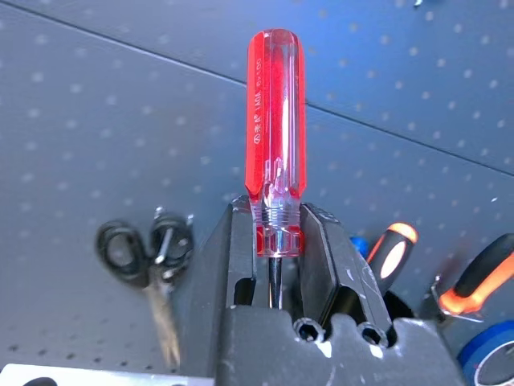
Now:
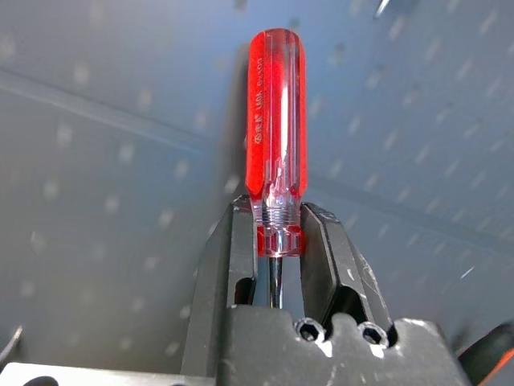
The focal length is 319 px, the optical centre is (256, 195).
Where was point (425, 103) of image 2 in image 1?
[466, 56]
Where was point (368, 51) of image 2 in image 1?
[421, 21]
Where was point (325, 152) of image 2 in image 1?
[388, 95]
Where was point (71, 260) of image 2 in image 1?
[226, 166]
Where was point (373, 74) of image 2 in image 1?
[425, 37]
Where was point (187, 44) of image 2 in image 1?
[300, 27]
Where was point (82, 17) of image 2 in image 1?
[241, 16]
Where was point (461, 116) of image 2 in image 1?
[497, 64]
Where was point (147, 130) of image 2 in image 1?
hidden
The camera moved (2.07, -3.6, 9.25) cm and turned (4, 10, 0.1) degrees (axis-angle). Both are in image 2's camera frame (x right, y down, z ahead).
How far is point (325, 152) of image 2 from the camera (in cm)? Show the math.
Same point in image 1: (388, 95)
Lens distortion: small
Corrected for the turn = (388, 95) rotated by (-4, -10, -0.1) degrees = (325, 123)
Shift in y = 123 - 152 = -29 px
Pixels from centre = 123 - 195 = -72 px
Depth = (focal length · move down - pixels from centre · move ahead) / shift = (319 · (-3.6) - (-72) · 9.25) / (-29) = (-1148.4 - (-666)) / (-29) = -482.4 / (-29) = 16.6 cm
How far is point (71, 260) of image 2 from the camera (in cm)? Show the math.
Same point in image 1: (226, 166)
Lens distortion: small
Corrected for the turn = (226, 166) rotated by (-4, -10, -0.1) degrees = (168, 188)
Shift in x = 168 - 71 = 97 px
Pixels from centre = 168 - 256 = -88 px
Depth = (focal length · move right - pixels from centre · move ahead) / shift = (319 · 2.07 - (-88) · 9.25) / 97 = (660.33 - (-814)) / 97 = 1474.33 / 97 = 15.2 cm
